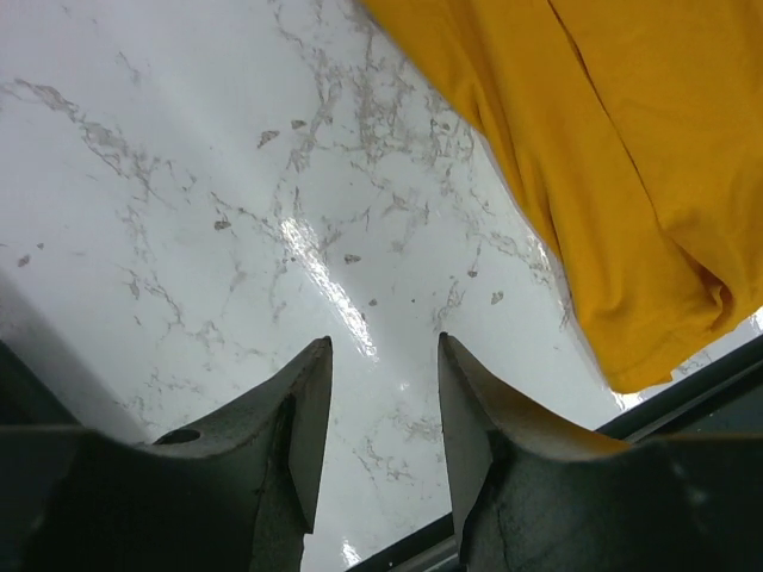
gripper pushed 8 cm where it points... still short of the yellow shirt located at (x=620, y=179)? Yes or no?
yes
Where is the yellow shirt located at (x=620, y=179) left-right relative to the gripper fingers, and how far? Roughly is fine.
Close to 15 cm to the right.
